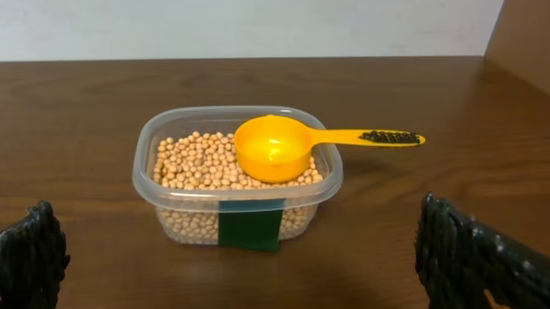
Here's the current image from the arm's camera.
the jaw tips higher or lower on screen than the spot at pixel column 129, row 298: Higher
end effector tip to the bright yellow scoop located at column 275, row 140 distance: 217 mm
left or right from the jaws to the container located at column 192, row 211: Left
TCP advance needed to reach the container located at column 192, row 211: 119 mm
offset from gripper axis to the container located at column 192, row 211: 27 mm left; 89 mm down
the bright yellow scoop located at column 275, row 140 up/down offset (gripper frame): 80 mm down
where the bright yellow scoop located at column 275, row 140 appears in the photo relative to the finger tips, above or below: Above
